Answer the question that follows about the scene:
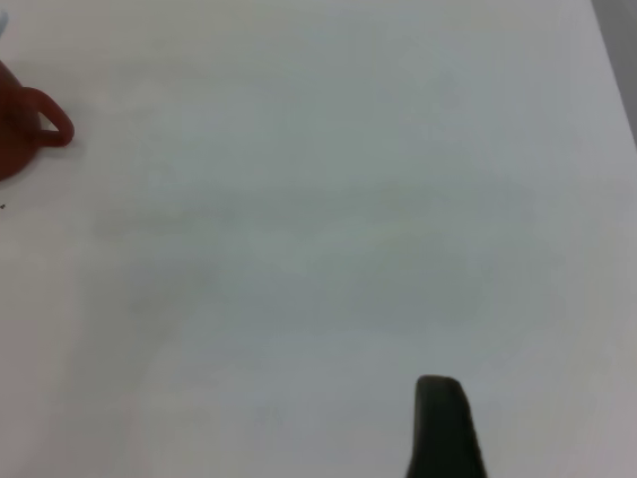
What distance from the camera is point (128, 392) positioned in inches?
19.19

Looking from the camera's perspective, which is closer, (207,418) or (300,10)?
(207,418)

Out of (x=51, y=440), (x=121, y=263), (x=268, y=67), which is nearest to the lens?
(x=51, y=440)

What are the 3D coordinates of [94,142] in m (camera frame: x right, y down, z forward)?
(-0.191, -0.082, 0.590)

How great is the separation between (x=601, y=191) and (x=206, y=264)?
32.4 centimetres

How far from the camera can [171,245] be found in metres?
0.542

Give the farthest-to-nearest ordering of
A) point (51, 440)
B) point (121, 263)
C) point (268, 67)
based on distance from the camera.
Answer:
point (268, 67) > point (121, 263) > point (51, 440)

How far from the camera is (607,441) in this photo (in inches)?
18.44

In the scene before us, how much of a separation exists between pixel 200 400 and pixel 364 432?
0.116 metres

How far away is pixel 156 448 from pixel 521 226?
32.0 cm

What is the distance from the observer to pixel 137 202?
1.842ft

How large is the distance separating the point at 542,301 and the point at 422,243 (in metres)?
0.099

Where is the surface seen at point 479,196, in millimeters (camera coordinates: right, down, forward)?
(131, -35, 562)

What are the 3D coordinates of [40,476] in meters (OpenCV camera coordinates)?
(-0.185, 0.158, 0.461)

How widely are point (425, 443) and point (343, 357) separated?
0.401 m

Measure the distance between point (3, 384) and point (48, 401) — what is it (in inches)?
1.40

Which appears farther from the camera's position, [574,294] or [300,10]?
[300,10]

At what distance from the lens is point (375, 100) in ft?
2.002

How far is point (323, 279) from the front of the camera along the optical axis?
0.527 meters

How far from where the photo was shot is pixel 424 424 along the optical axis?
106 millimetres

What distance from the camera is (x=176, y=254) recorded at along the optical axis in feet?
1.767

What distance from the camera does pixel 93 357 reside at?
50.0 centimetres

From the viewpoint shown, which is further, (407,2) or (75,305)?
(407,2)
